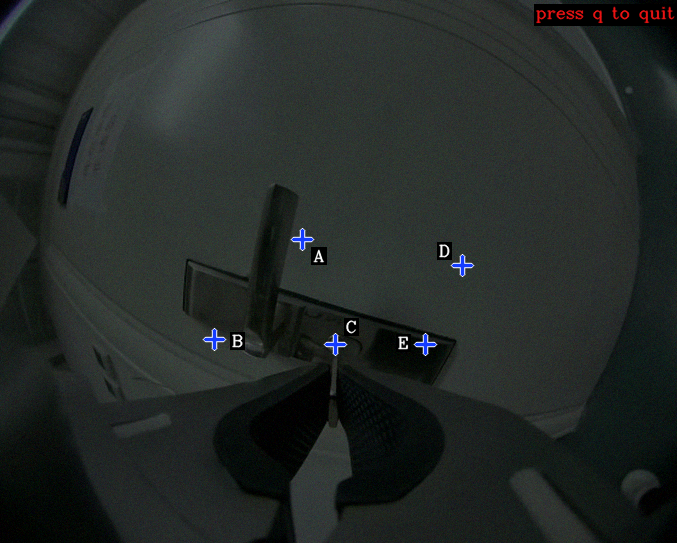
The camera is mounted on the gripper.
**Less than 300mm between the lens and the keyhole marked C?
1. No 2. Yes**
2. Yes

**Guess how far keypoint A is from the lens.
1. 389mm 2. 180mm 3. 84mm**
2. 180mm

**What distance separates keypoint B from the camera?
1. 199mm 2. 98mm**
1. 199mm

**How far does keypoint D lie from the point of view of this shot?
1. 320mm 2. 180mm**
2. 180mm

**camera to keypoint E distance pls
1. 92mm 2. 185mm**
2. 185mm

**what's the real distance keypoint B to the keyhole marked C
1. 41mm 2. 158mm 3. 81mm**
2. 158mm

